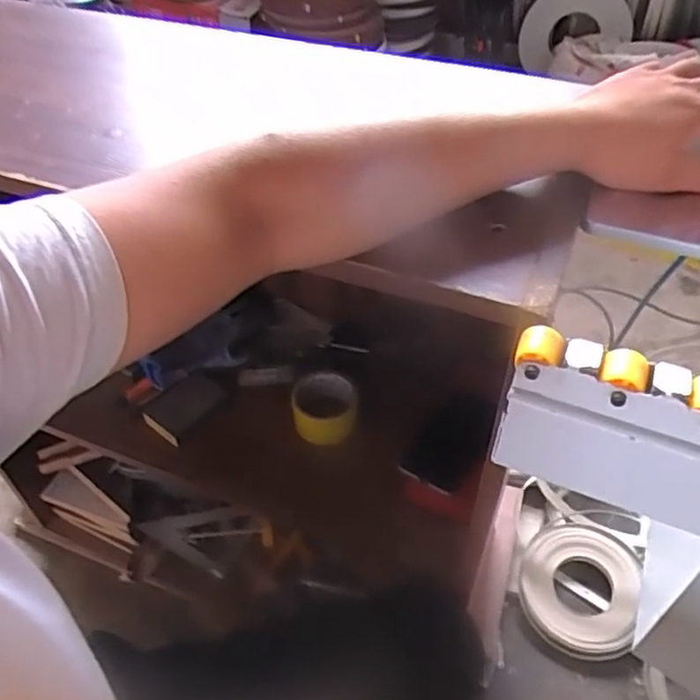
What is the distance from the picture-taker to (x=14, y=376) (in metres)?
0.30

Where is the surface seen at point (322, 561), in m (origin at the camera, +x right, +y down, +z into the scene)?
(-0.035, 0.263, 0.792)

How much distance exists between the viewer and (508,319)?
0.43m

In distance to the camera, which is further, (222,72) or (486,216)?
(222,72)

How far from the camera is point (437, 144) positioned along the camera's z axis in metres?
0.45

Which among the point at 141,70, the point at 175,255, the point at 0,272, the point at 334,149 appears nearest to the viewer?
the point at 0,272

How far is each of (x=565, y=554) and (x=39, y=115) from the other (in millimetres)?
1126

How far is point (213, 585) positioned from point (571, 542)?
68.3 cm

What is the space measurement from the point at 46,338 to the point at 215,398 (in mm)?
594

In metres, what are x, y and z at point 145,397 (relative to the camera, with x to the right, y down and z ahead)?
(-0.288, 0.067, 0.900)

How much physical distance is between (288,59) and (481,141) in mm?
401

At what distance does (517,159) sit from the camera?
0.47m

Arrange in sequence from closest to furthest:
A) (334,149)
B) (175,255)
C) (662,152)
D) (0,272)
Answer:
(0,272), (175,255), (334,149), (662,152)

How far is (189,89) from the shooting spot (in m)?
0.87

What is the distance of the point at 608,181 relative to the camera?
1.618 feet

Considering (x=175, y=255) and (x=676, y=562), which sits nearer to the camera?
(x=175, y=255)

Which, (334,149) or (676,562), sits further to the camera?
(676,562)

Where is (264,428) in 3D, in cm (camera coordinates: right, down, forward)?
(-11.7, 10.8, 87.6)

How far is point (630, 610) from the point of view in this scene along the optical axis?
1.15 metres

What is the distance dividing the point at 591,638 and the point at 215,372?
0.81 m

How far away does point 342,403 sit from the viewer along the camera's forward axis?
87.9 cm

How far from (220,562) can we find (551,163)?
97.3cm

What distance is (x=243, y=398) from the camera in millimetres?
902
